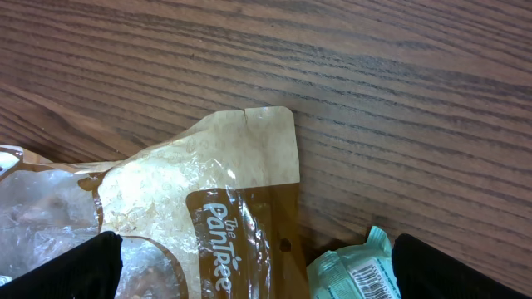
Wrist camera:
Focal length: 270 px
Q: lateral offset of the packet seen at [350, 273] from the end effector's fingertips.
Best guess: 5.0 cm right.
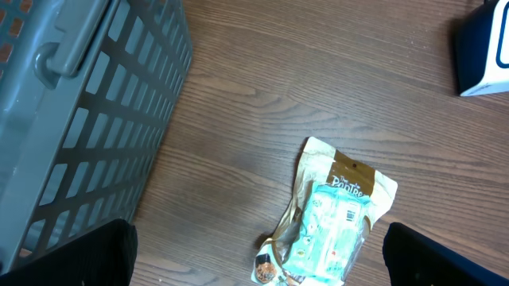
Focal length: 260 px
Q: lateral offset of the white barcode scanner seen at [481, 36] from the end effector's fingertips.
Best guess: 30.2 cm right.
